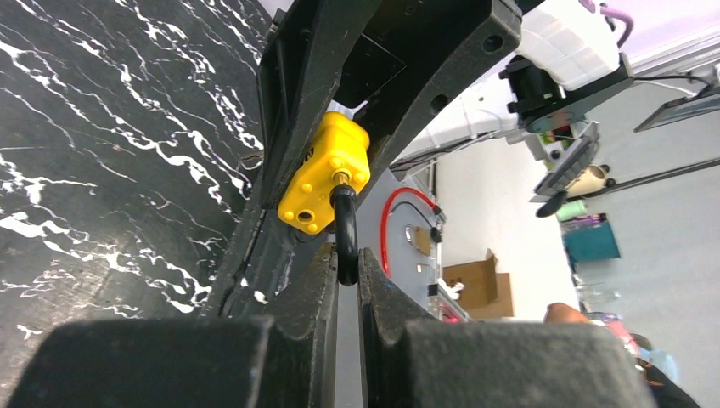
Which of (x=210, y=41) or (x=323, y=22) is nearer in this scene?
(x=323, y=22)

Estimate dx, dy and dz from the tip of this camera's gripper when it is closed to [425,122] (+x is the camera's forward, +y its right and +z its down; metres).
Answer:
(0.022, 0.036, -0.057)

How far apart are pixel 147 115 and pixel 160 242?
0.148 meters

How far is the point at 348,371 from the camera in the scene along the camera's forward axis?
58.1cm

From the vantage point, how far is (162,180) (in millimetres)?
409

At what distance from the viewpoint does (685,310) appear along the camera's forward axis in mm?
2059

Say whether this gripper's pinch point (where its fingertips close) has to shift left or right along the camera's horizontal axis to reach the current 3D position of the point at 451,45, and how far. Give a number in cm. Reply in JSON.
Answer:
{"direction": "right", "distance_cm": 4.4}

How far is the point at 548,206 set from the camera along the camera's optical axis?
1.022 meters

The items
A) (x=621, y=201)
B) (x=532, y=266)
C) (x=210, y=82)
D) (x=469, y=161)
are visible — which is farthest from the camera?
(x=469, y=161)

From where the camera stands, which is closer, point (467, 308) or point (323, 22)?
point (323, 22)

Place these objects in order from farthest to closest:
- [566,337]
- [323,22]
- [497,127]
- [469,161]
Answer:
1. [469,161]
2. [497,127]
3. [323,22]
4. [566,337]

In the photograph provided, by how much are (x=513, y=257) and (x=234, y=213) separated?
239.0 cm

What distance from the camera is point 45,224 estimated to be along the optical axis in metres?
0.309

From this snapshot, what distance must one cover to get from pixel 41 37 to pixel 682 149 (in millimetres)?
3349

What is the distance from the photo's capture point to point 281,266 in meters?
0.525

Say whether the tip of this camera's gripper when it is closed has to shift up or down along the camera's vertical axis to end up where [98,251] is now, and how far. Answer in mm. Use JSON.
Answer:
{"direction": "down", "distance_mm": 23}

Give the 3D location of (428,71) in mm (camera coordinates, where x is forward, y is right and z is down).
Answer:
(163, 33, -60)

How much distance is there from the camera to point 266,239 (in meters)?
0.518

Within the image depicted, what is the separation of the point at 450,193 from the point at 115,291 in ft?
9.795

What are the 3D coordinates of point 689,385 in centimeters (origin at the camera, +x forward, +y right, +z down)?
(190.1, 175.9, 92.9)

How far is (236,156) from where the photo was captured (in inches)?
20.02

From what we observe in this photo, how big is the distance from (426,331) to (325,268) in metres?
0.081

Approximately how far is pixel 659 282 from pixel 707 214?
525 mm

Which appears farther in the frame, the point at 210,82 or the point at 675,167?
the point at 675,167

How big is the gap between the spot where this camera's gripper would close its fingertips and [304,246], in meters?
0.434

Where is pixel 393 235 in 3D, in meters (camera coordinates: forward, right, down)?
(0.827, 0.090, 0.062)

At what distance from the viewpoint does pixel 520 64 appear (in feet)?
1.397
